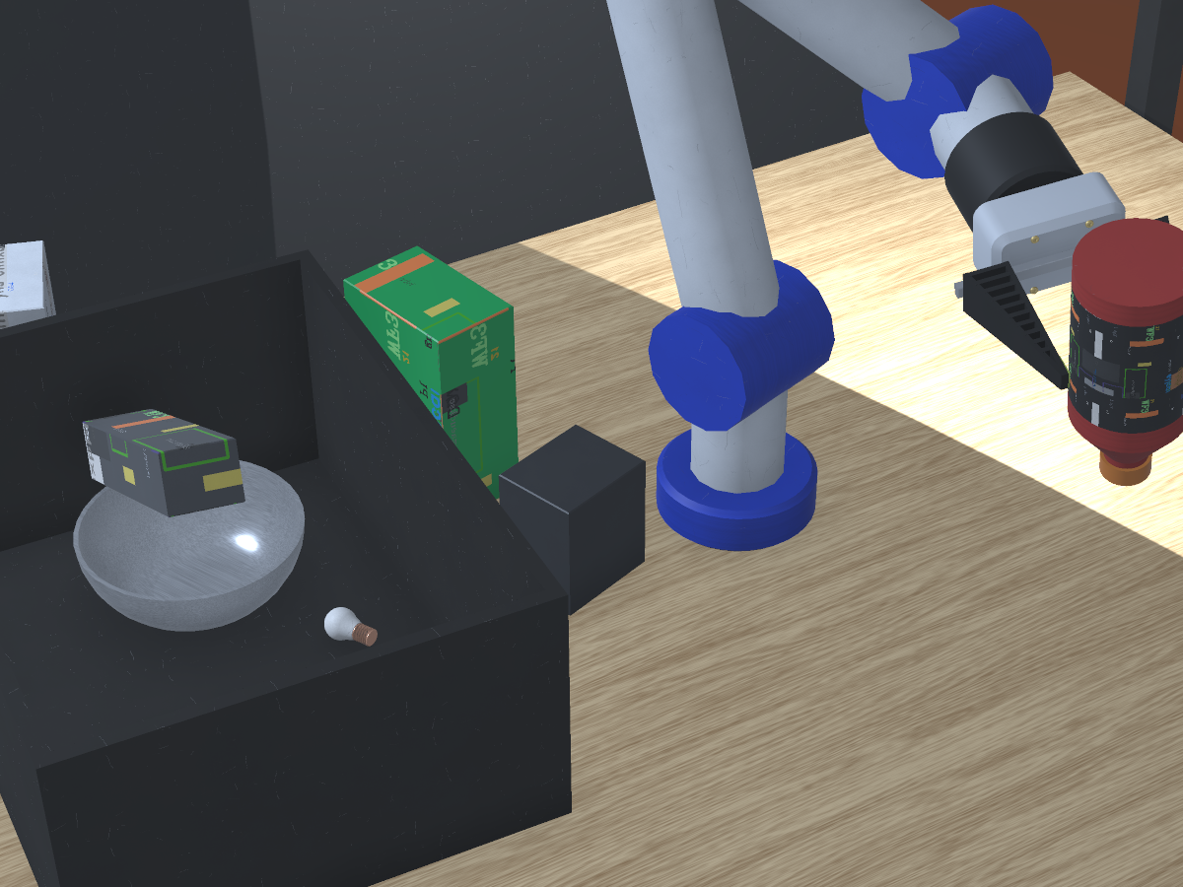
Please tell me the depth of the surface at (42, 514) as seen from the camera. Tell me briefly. I'd estimate 5.3ft.
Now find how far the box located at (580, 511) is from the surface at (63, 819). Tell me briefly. I'd say 1.4ft.
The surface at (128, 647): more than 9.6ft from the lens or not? nope
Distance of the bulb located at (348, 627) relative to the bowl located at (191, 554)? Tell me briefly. approx 0.5ft
